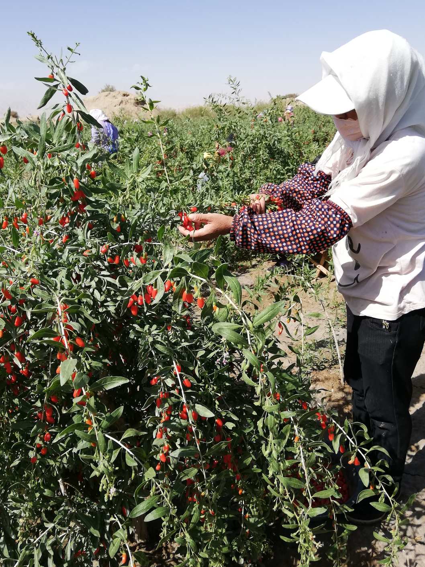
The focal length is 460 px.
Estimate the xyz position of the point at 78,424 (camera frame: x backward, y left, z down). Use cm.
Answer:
(-106, 30, 32)

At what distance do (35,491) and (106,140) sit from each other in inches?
190

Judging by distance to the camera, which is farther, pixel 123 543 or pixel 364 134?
pixel 364 134

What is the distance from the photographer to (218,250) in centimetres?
114

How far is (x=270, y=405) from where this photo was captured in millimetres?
1082

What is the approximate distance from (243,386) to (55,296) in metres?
0.81

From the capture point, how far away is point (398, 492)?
1.97m

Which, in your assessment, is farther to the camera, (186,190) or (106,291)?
(186,190)

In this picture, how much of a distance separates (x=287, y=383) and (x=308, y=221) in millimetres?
475

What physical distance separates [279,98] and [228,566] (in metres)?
5.12

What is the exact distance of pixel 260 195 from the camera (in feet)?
5.94

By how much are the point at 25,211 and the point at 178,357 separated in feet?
2.19

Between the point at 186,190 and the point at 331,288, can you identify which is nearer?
the point at 186,190

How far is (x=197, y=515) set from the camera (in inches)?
48.8

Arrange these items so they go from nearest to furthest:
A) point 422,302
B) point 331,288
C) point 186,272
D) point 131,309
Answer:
point 186,272 → point 131,309 → point 422,302 → point 331,288

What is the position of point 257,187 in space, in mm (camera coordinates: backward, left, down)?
(-4819, -468, -999)

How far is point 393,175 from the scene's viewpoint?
4.50 feet

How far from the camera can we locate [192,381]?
1273 millimetres

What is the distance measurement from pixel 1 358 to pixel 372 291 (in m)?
1.24

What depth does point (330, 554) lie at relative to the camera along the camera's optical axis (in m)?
1.43

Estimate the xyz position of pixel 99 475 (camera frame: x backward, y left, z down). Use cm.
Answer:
(-150, 36, 61)

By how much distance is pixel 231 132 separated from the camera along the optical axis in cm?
488

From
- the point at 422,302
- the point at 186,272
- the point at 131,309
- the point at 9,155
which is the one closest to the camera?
the point at 186,272
